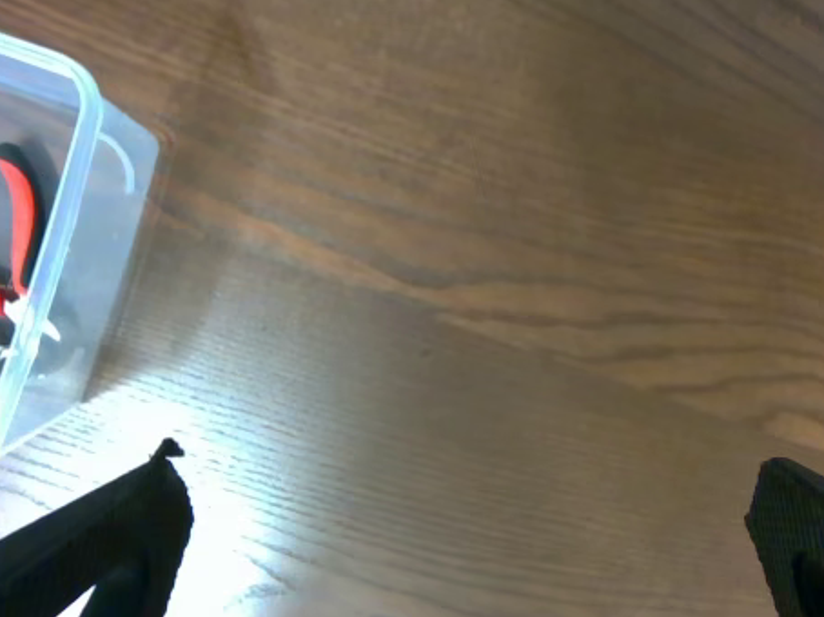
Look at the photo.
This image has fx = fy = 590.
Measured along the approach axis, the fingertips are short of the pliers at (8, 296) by 209mm.
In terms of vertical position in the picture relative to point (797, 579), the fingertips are further up.
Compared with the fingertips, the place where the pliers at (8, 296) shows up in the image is higher.
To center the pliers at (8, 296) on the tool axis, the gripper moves 245mm to the left and 61mm down.
